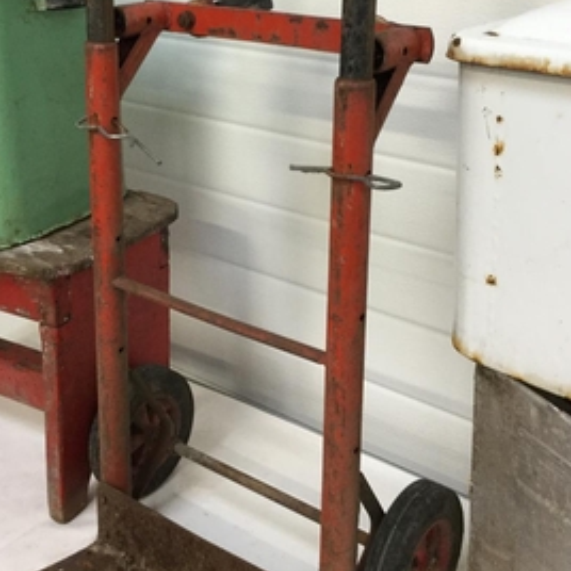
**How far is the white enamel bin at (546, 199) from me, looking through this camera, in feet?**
Approx. 4.0 ft.

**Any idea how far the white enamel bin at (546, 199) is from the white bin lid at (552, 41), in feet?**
Approx. 0.4 ft.

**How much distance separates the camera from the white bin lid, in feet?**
Approx. 4.0 ft.

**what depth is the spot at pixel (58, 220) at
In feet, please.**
Approx. 5.3 ft.

